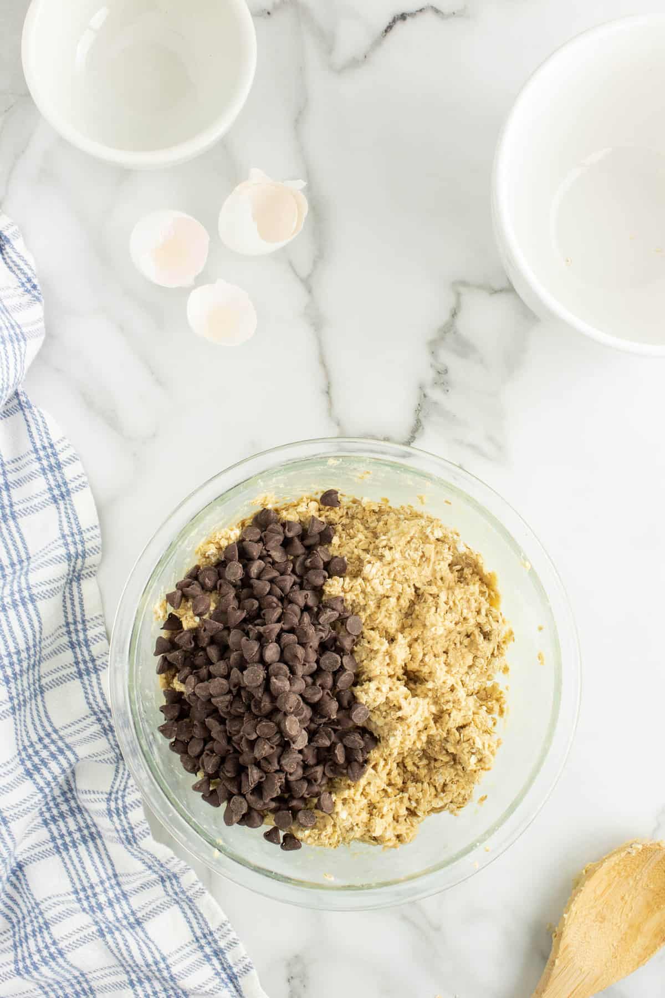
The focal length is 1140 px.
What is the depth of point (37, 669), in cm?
64.0
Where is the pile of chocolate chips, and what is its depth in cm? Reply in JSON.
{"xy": [265, 678], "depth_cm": 56.1}
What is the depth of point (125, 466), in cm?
65.3
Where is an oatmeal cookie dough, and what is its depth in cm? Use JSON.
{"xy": [411, 663], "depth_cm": 57.3}
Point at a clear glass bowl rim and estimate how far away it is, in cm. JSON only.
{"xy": [428, 876], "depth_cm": 59.6}
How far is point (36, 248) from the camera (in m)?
0.649
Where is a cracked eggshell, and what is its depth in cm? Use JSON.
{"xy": [262, 214], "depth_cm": 64.1}
